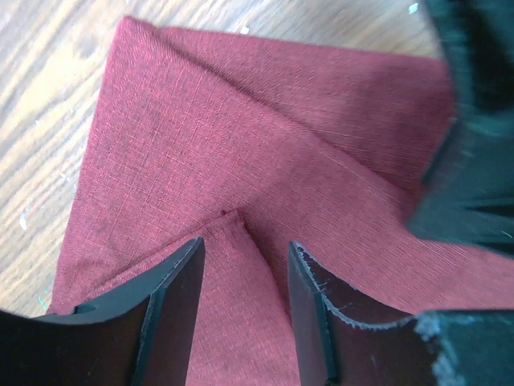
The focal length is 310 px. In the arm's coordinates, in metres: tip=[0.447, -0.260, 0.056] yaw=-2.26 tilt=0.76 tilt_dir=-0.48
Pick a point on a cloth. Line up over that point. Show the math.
Cloth: at (249, 144)
Spot straight below the gripper: (259, 231)
Gap right in the image ≈ -0.005 m
Gap up in the image ≈ 0.050 m
Image right, in the arm's axes = (cos(yaw), sin(yaw)) = (cos(-2.26), sin(-2.26)) = (-0.636, -0.772)
Image up, in the arm's axes = (-sin(yaw), cos(yaw)) = (0.772, -0.636)
Move = gap right * image right + gap up * image up = -0.005 * (-0.636, -0.772) + 0.050 * (0.772, -0.636) = (0.042, -0.028) m
New position = tip + move = (0.447, -0.260) + (0.042, -0.028) = (0.489, -0.288) m
Distance to move = sqrt(0.042^2 + (-0.028)^2) = 0.050 m
Lined up before the move (within 0.02 m)? 0.050 >= 0.02, so no
